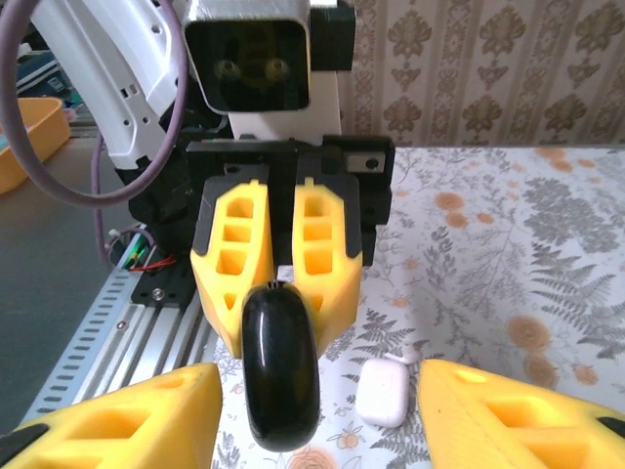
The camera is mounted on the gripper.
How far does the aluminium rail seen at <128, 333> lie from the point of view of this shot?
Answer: Roughly 41.7 cm
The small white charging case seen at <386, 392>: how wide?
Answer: Roughly 4.3 cm
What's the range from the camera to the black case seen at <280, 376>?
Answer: Roughly 9.8 cm
